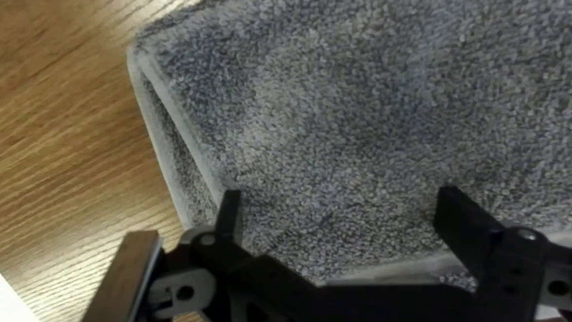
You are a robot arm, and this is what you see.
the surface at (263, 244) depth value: 7.7 inches
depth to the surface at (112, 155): 8.0 inches
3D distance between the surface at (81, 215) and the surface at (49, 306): 3.1 inches
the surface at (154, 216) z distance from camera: 8.3 inches
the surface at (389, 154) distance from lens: 6.9 inches
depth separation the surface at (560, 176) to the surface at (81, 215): 1.8 inches
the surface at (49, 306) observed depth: 9.4 inches
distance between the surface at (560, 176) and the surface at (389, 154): 3.1 inches
